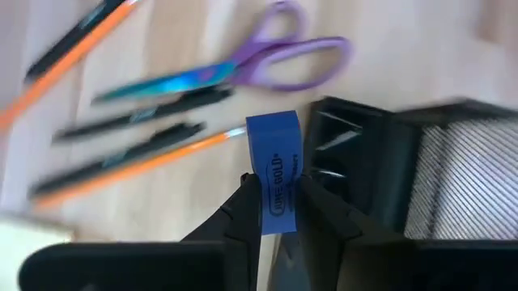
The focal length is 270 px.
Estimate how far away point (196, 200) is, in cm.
21.5
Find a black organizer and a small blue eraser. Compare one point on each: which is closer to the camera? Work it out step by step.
Black organizer: at (405, 165), depth: about 20.0 cm
Small blue eraser: at (273, 168), depth: about 9.9 cm
Comparison: 9.9 < 20.0
Closer: small blue eraser
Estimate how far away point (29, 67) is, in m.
0.201
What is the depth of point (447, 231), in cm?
23.3
